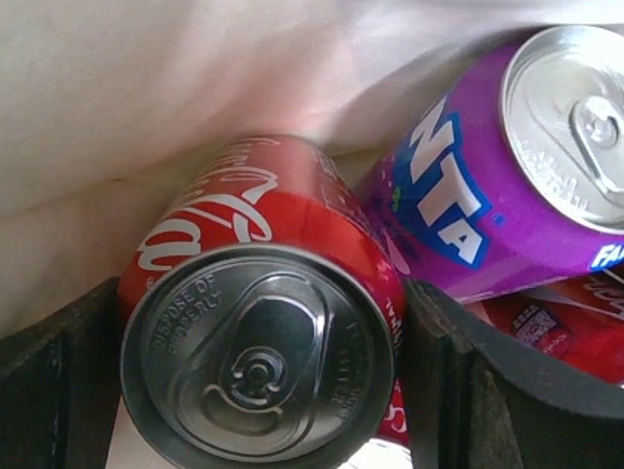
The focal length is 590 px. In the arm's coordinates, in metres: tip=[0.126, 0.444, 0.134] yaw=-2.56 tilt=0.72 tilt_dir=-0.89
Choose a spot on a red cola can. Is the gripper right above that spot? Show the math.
Red cola can: at (263, 294)
Spot straight below the gripper: (267, 287)
Error right in the image ≈ 0.004 m
Error up in the image ≈ 0.011 m
Image right, in the arm's axes = (cos(yaw), sin(yaw)) = (cos(-2.56), sin(-2.56)) = (-0.836, -0.549)
Image up, in the arm's axes = (-sin(yaw), cos(yaw)) = (0.549, -0.836)
Move = error right * image right + error up * image up = 0.004 * (-0.836, -0.549) + 0.011 * (0.549, -0.836) = (0.003, -0.011) m
Target = tip + move = (0.126, 0.444) + (0.003, -0.011) = (0.129, 0.433) m
Distance to move = sqrt(0.003^2 + (-0.011)^2) = 0.011 m
Lined up (within 0.02 m)? 0.011 < 0.02, so yes
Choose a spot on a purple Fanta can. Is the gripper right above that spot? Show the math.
Purple Fanta can: at (540, 172)
Spot straight below the gripper: (267, 287)
Error right in the image ≈ 0.066 m
Error up in the image ≈ 0.031 m
Image right, in the arm's axes = (cos(yaw), sin(yaw)) = (cos(-2.56), sin(-2.56)) = (-0.836, -0.549)
Image up, in the arm's axes = (-sin(yaw), cos(yaw)) = (0.549, -0.836)
Move = error right * image right + error up * image up = 0.066 * (-0.836, -0.549) + 0.031 * (0.549, -0.836) = (-0.038, -0.062) m
Target = tip + move = (0.126, 0.444) + (-0.038, -0.062) = (0.088, 0.382) m
Distance to move = sqrt((-0.038)^2 + (-0.062)^2) = 0.073 m
Lined up (within 0.02 m)? 0.073 >= 0.02, so no
